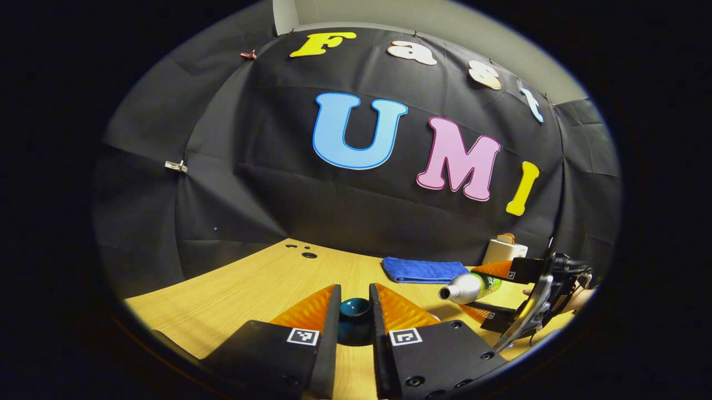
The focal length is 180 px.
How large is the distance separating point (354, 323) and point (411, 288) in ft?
1.44

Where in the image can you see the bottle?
[467,286]

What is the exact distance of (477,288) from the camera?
20.7 centimetres

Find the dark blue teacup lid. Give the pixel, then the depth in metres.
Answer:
[355,318], 0.101 metres

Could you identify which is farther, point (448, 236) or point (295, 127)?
point (448, 236)

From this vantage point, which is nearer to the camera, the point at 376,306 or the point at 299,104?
the point at 376,306

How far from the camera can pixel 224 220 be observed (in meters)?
0.56

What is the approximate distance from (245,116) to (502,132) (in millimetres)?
1185

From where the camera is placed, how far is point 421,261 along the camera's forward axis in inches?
26.54

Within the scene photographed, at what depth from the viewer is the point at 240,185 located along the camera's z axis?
0.60m

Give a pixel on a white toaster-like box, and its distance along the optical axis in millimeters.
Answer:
[503,251], 603 millimeters

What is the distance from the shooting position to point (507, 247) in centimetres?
58.5

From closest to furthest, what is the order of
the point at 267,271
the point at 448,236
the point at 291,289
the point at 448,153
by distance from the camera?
1. the point at 291,289
2. the point at 267,271
3. the point at 448,153
4. the point at 448,236

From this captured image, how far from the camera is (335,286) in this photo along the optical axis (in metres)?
0.13

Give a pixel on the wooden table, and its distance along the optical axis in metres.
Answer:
(261, 289), 0.289 metres

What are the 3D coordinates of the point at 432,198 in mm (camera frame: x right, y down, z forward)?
(286, -25, 672)

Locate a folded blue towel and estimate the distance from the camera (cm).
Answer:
(425, 270), 56.4 cm

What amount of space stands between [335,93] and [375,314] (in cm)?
77.0

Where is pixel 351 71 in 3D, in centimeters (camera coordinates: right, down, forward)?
(-3.5, -65.6, 57.5)

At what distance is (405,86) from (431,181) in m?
0.49

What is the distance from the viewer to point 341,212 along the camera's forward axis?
0.69 metres

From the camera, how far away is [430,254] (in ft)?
2.35
